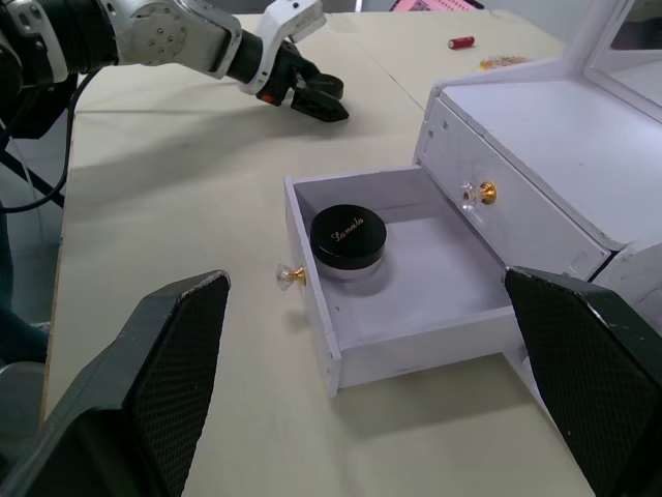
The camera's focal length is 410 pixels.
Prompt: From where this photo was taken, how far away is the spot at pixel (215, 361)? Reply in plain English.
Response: From the lens, the spot at pixel (215, 361) is about 8.8 cm away.

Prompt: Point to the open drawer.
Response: (415, 300)

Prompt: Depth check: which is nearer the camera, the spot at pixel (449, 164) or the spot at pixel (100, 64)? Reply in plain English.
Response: Of the spot at pixel (449, 164) and the spot at pixel (100, 64), the one in front from the camera's view is the spot at pixel (449, 164).

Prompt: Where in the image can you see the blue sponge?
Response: This image doesn't seem to have a blue sponge in it.

